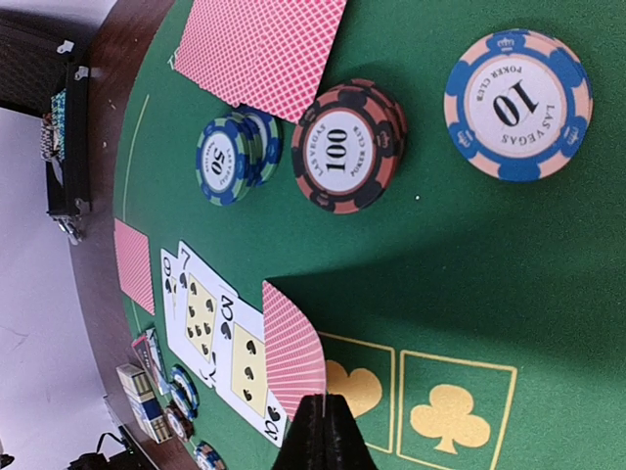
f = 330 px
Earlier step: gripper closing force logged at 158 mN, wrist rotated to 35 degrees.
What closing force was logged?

158 mN

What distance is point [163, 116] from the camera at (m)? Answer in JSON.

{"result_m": 0.199}

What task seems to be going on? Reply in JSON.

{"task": "handling playing cards on a green card table"}

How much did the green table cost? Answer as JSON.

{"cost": null, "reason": "can't tell from a photo"}

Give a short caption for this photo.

Gripper over a green poker table

